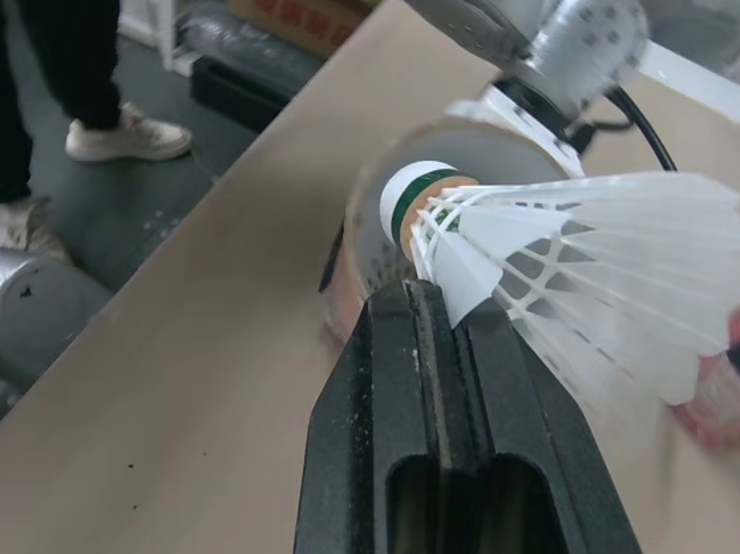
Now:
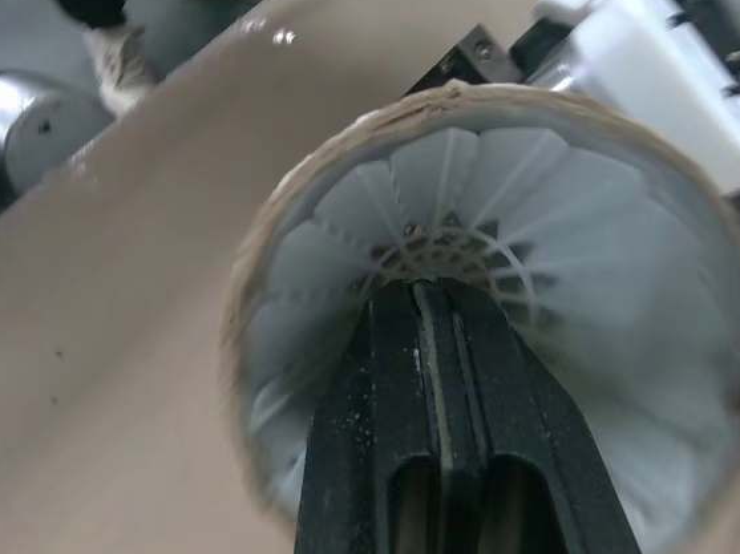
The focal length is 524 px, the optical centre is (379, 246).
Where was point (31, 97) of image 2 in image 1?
[12, 267]
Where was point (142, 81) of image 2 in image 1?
[52, 247]
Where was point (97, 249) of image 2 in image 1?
[152, 366]
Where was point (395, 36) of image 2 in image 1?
[342, 176]
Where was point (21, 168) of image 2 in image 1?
[5, 331]
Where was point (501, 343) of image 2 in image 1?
on the gripper
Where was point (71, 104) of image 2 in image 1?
[47, 268]
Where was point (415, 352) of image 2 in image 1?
on the gripper
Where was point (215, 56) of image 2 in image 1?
[212, 207]
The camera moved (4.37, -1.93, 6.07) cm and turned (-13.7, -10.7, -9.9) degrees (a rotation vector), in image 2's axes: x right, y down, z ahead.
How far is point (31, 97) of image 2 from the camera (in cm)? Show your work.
Match in image 1: (12, 267)
Lens distortion: small
With the camera's turn undone = (12, 267) rotated by (13.7, 10.7, 9.9) degrees = (146, 93)
Shift in x = 146 − 31 = 115 px
Pixels from centre = 146 − 379 = -233 px
Depth = (focal length × move right − pixels from centre × move ahead) ÷ shift = (524 × 4.37 − (-233) × 6.07) ÷ 115 = (2289.88 − (-1414.31)) ÷ 115 = 3704.19 ÷ 115 = 32.2 cm
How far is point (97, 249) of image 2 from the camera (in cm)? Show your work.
Match in image 1: (152, 366)
Lens distortion: small
With the camera's turn undone = (152, 366) rotated by (13.7, 10.7, 9.9) degrees = (258, 206)
Shift in x = 258 − 97 = 161 px
Pixels from centre = 258 − 379 = -121 px
Depth = (focal length × move right − pixels from centre × move ahead) ÷ shift = (524 × 4.37 − (-121) × 6.07) ÷ 161 = (2289.88 − (-734.47)) ÷ 161 = 3024.35 ÷ 161 = 18.8 cm
